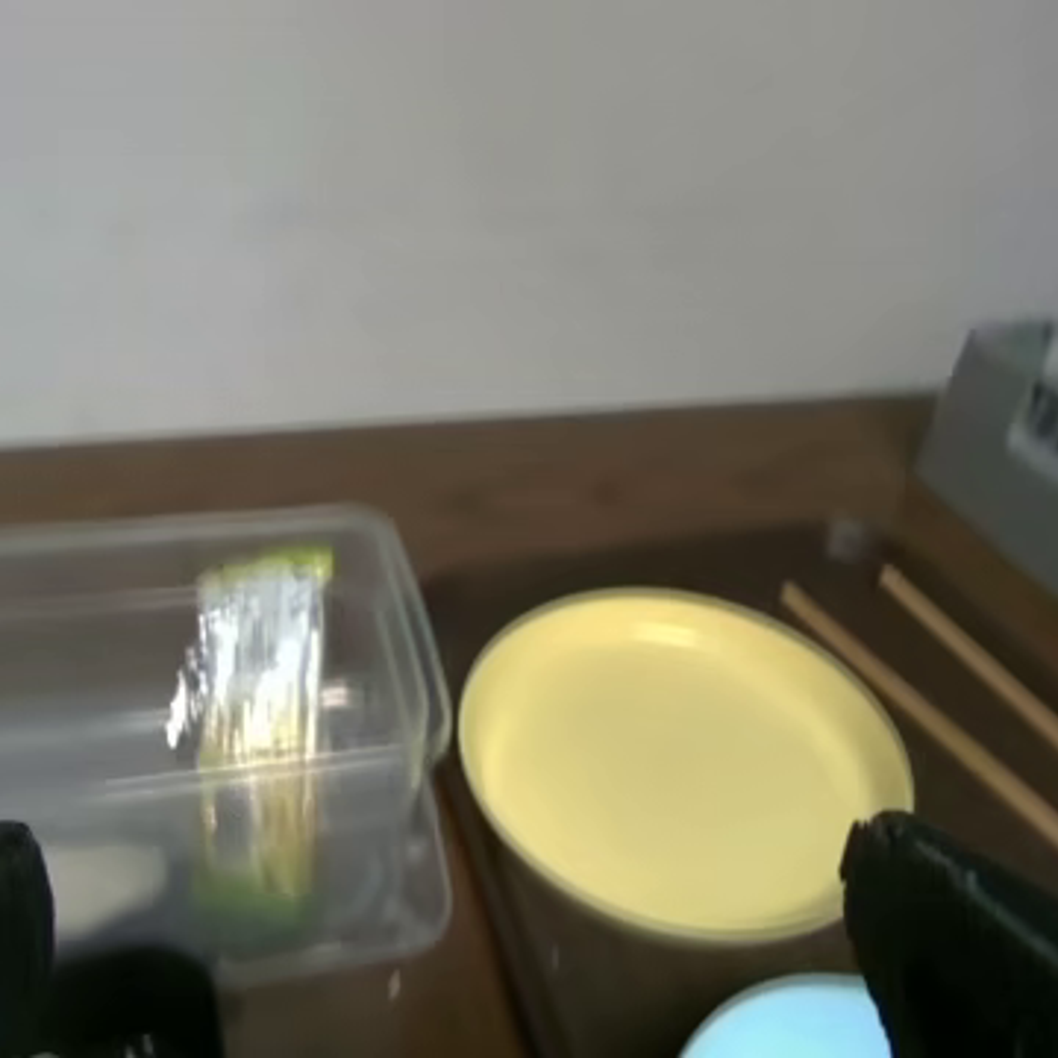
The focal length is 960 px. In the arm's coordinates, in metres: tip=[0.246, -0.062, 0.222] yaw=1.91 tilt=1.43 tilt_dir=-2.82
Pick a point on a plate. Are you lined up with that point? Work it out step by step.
Plate: pixel (680, 747)
Going straight down, the gripper lands: below the picture
Gap right in the picture ≈ 0.121 m
Gap up in the picture ≈ 0.231 m
Picture right, in the arm's axes = (cos(yaw), sin(yaw)) = (cos(1.91), sin(1.91)) = (-0.333, 0.943)
Picture up, in the arm's axes = (-sin(yaw), cos(yaw)) = (-0.943, -0.333)
Move = gap right · picture right + gap up · picture up = 0.121 · (-0.333, 0.943) + 0.231 · (-0.943, -0.333) = (-0.258, 0.037) m
Target = tip + move = (0.246, -0.062) + (-0.258, 0.037) = (-0.012, -0.025) m
Distance to move = √((-0.258)² + 0.037²) = 0.261 m
Lined up (within 0.02 m)? 0.261 ≥ 0.02, so no
